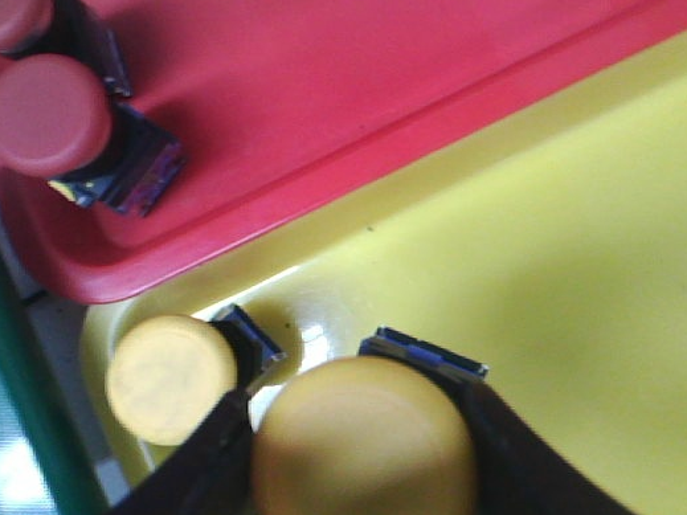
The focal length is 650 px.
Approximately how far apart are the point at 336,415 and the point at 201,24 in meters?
0.231

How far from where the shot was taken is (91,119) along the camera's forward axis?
0.658 feet

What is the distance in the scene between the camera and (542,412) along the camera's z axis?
257mm

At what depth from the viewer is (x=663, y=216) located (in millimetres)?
261

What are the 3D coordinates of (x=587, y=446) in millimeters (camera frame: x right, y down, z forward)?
(95, 74, 254)

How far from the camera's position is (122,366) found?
0.195 m

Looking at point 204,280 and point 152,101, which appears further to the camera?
point 152,101

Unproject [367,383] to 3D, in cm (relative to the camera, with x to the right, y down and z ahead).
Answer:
(0.4, 1.9, 9.9)

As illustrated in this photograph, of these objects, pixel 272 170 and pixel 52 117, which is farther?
pixel 272 170

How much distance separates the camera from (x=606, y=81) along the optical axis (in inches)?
9.74

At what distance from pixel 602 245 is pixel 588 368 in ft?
0.162

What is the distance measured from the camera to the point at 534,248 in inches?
10.36

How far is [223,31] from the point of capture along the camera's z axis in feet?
0.926

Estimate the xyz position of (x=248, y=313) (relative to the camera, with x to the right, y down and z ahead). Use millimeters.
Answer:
(-39, 23, 269)

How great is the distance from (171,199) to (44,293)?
66 millimetres

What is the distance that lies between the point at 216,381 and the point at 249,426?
94mm

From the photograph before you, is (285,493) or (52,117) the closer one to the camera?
(285,493)

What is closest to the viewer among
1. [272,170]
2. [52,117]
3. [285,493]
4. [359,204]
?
[285,493]

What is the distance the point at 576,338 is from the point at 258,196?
0.448ft

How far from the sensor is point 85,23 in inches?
9.91

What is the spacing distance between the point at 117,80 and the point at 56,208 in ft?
0.188

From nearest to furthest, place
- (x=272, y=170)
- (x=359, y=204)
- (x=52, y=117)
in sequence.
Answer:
(x=52, y=117), (x=359, y=204), (x=272, y=170)

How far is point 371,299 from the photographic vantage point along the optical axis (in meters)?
0.266
